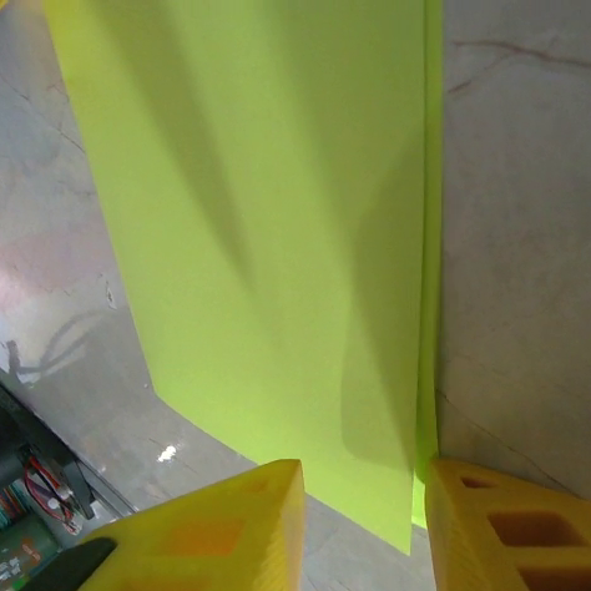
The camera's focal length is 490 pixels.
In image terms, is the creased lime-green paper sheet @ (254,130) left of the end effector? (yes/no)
yes
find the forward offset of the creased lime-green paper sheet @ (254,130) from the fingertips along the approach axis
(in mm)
approx. 18 mm
